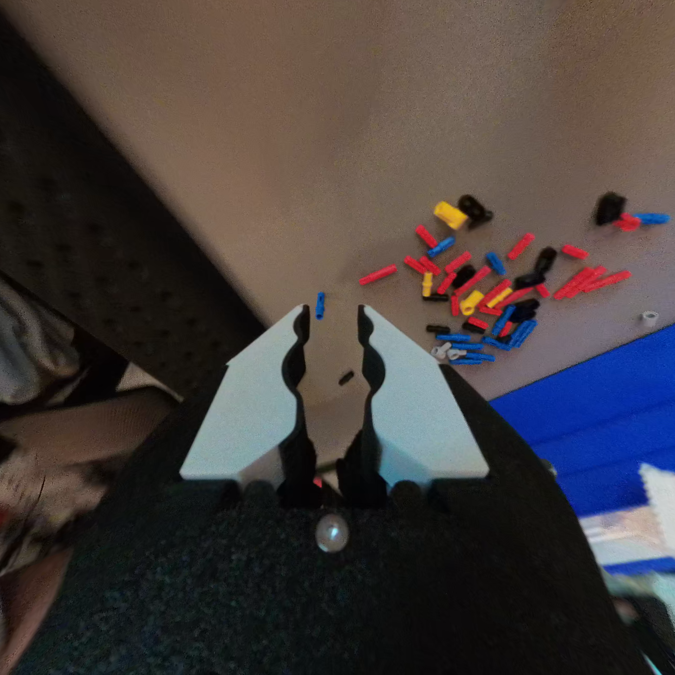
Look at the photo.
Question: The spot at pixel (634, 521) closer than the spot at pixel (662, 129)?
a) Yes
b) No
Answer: b

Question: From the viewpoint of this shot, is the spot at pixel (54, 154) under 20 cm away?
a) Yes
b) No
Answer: a

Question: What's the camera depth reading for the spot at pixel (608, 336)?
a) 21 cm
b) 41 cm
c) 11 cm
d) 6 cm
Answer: a

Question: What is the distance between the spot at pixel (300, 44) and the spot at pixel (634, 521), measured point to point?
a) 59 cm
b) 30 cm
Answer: b

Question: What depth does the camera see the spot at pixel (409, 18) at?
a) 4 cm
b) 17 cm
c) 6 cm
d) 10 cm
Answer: d

